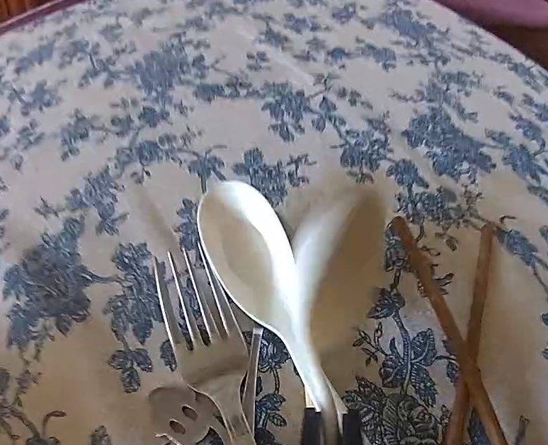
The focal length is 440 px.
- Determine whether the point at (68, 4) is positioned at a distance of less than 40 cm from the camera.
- no
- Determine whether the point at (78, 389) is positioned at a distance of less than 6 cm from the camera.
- no
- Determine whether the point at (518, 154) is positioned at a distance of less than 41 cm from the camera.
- yes
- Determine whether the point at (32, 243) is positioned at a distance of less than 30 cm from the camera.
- yes
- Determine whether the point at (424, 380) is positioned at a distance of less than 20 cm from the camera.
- yes
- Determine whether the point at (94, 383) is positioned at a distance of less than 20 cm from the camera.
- yes
